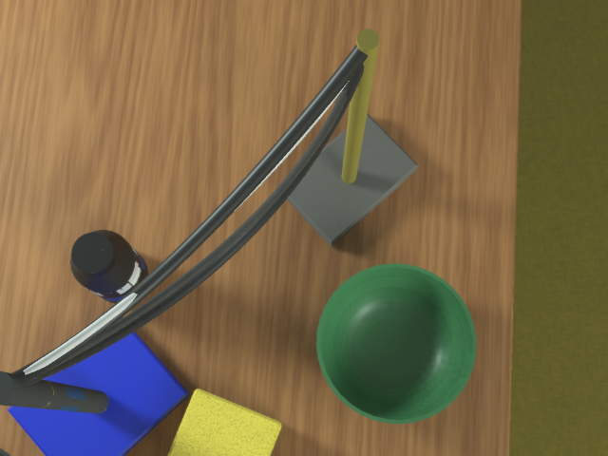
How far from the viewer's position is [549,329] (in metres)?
1.581

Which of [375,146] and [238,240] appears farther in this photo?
[375,146]

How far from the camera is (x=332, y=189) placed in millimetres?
782

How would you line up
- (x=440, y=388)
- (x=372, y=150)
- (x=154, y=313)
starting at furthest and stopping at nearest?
(x=372, y=150), (x=440, y=388), (x=154, y=313)

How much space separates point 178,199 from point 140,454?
0.207m

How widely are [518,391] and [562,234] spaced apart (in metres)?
0.276

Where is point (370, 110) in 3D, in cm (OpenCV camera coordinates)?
(5.7, -9.9, 81.1)

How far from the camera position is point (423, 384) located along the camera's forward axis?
753mm

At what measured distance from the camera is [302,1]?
832mm

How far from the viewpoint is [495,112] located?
31.88 inches

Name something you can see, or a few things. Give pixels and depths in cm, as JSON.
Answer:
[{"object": "bowl", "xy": [396, 343], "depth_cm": 76.6}]

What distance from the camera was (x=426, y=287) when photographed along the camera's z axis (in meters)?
0.751

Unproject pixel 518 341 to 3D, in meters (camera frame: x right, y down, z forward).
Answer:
(0.352, 0.187, 1.577)

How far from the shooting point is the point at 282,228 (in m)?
0.791

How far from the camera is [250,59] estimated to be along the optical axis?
822 millimetres

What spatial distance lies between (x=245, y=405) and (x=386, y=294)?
14.2 centimetres

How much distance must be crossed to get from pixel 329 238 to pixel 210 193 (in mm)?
108

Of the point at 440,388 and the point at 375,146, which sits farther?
the point at 375,146
